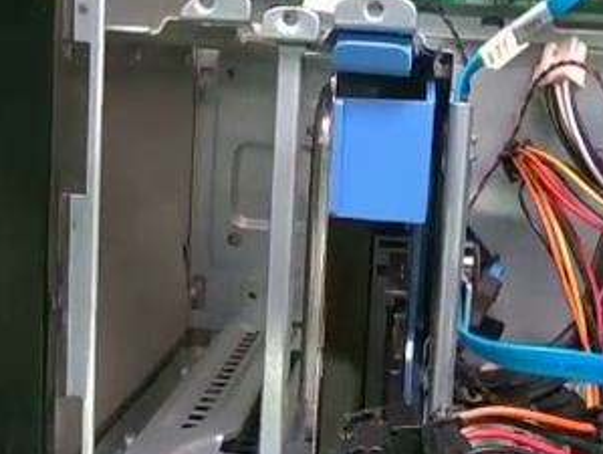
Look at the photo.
**Question:** Figure out whether pixel (87, 214) or pixel (202, 118) is nearer the camera.
[A] pixel (87, 214)
[B] pixel (202, 118)
**Answer:** A

**Question:** does the camera sit more than 70 mm from pixel (380, 53)
[A] No
[B] Yes
**Answer:** B

**Question:** Between the disk at pixel (378, 148) and pixel (593, 285), which is nearer the lens?
[A] the disk at pixel (378, 148)
[B] pixel (593, 285)
**Answer:** A

**Question:** Find the distance between pixel (128, 116) and the camera.
[A] 128 mm
[B] 251 mm
[C] 180 mm
**Answer:** B

**Question:** What's the camera's distance to pixel (103, 35)?
[A] 335 mm
[B] 665 mm
[C] 169 mm
[D] 85 mm
**Answer:** C

**Question:** Camera distance of pixel (196, 273)?
[A] 347 mm
[B] 216 mm
**Answer:** A

**Question:** In the actual world, pixel (87, 214) is how far from the disk at pixel (378, 148)?
[A] 137 mm
[B] 64 mm
[C] 94 mm
[D] 201 mm
**Answer:** B

